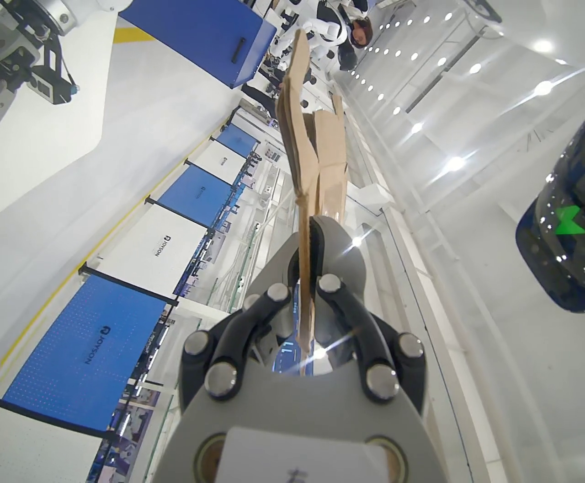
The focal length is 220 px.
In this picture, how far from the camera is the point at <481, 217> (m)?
3.34 m, roughly.

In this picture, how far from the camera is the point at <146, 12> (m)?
1.06 m, roughly.

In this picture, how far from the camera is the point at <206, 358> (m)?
0.07 m, roughly.

